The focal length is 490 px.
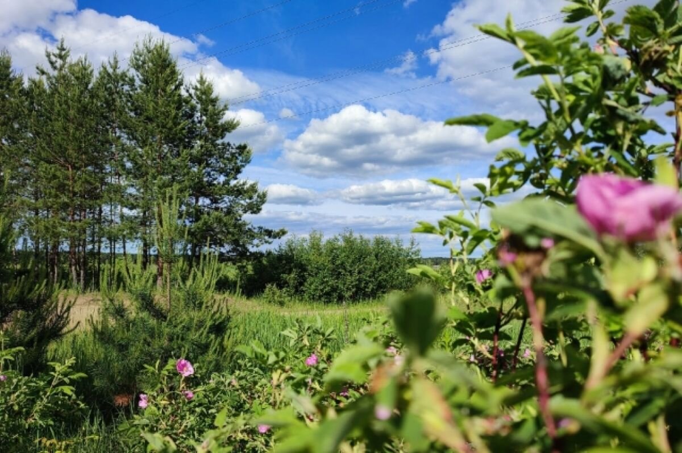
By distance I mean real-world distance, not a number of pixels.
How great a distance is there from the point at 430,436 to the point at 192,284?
435 centimetres

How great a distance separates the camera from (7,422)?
2.40 m

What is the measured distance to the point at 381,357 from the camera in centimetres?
53

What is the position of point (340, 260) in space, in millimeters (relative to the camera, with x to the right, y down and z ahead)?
(-10, 1157, 16562)

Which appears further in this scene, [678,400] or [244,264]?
[244,264]

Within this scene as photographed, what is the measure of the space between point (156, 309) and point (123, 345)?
15.6 inches

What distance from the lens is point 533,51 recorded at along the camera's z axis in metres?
0.56

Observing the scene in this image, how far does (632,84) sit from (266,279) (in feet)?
58.6

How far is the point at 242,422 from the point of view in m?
0.71

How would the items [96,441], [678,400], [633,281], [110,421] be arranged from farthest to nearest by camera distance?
[110,421], [96,441], [678,400], [633,281]

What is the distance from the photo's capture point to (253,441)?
149 centimetres

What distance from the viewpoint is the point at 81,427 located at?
3.63m

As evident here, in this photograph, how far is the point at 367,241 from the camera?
1756 cm

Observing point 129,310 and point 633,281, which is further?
point 129,310

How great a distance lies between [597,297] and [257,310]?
1232cm

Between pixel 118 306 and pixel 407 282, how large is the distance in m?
13.1

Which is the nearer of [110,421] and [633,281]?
[633,281]

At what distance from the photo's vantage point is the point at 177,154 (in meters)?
17.2

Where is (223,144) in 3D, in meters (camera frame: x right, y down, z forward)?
(-4.21, -2.93, 17.50)

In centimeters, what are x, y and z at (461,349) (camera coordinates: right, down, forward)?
(61, 63, 248)

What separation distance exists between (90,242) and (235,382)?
18.6 meters

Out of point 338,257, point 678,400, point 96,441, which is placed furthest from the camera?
point 338,257

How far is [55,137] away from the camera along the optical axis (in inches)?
666
